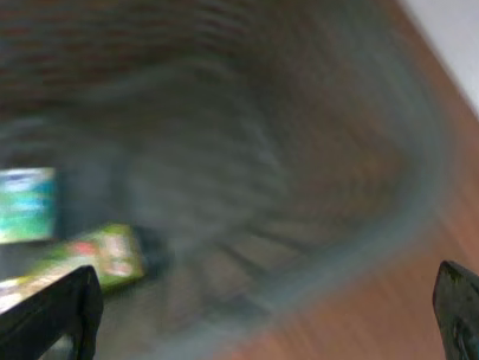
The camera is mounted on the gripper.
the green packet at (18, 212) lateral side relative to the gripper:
left
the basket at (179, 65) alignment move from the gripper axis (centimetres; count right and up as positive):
(-11.8, -4.7)
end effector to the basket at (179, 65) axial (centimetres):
41.4
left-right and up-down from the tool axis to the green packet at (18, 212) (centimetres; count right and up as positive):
(-27.0, -16.7)
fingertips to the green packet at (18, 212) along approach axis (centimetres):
26.3
